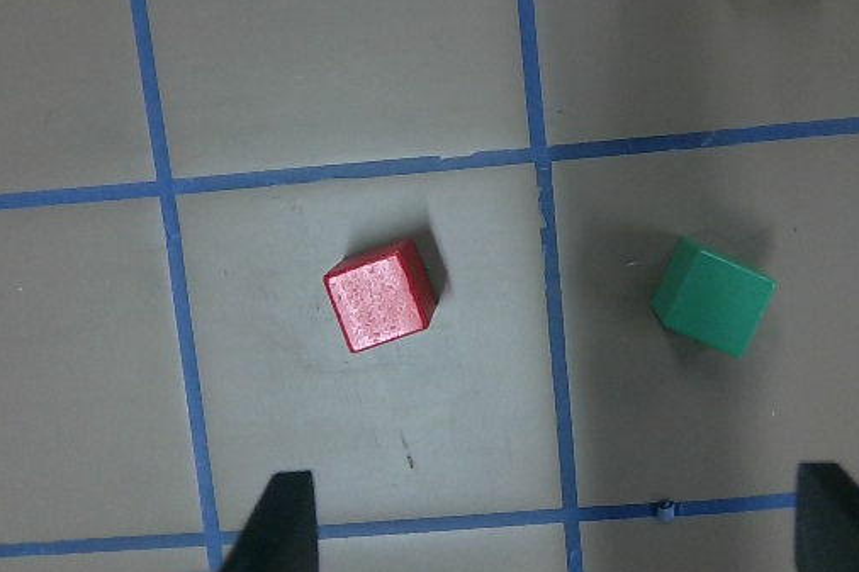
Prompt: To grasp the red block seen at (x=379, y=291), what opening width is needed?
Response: 6.0 centimetres

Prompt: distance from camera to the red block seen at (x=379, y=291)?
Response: 45.5 centimetres

